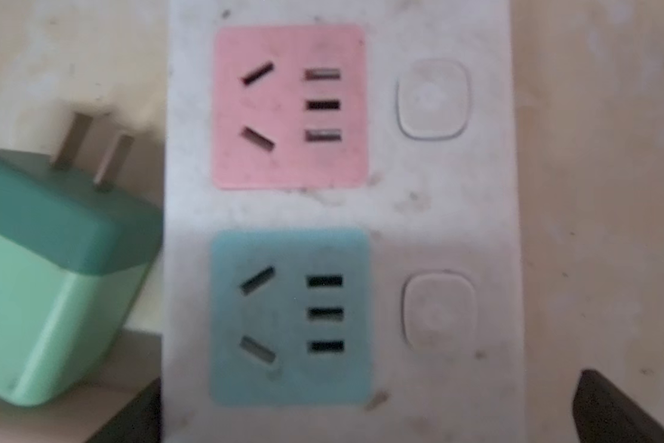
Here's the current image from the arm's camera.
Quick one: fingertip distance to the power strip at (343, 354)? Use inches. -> Around 1.0in to the power strip at (343, 354).
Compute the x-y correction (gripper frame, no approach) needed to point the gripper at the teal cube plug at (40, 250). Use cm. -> You'd move 7.3cm to the left and 3.3cm up.
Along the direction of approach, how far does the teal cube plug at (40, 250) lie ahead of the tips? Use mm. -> The teal cube plug at (40, 250) is 11mm ahead.
